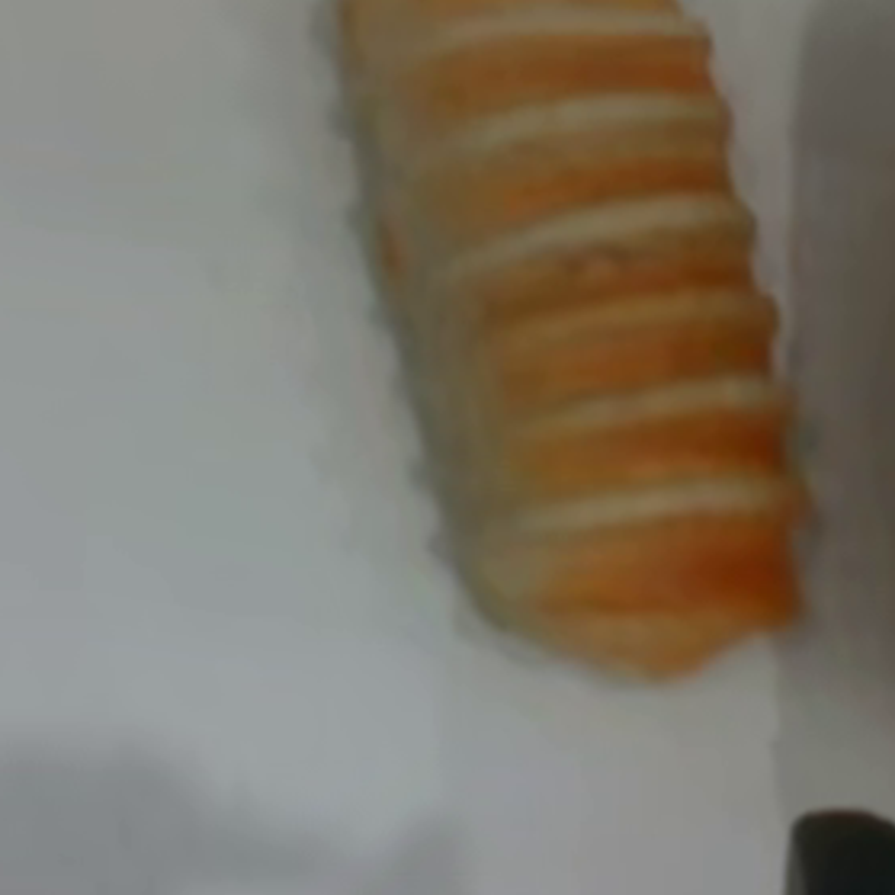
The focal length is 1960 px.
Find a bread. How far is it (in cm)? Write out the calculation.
Pixel: (579, 245)
Edge pixels: (383, 295), (745, 211)
Span in the image = √((745 − 383)² + (295 − 211)²) = 372 px
Real span ≈ 6.5 cm
Distance from the camera = focal length × real span ÷ span in the image = 1960 × 6.5 ÷ 372 = 34.2 cm
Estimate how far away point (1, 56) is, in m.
0.337
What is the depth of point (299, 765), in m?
0.325
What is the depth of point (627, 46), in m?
0.329
